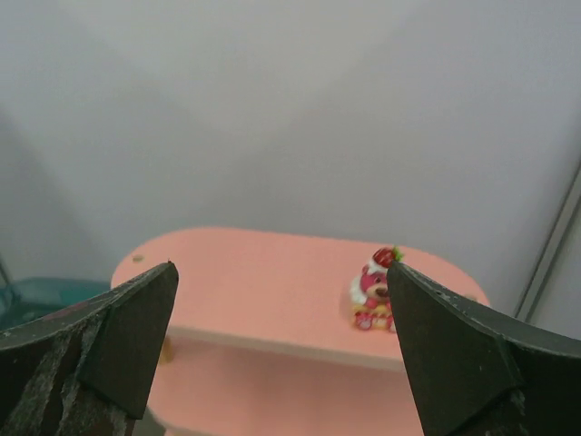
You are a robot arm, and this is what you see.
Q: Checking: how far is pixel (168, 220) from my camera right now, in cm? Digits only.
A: 74.2
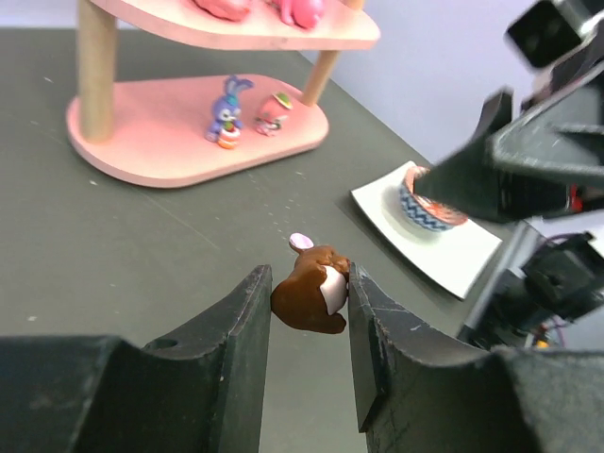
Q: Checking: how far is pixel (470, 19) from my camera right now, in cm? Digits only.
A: 67.6
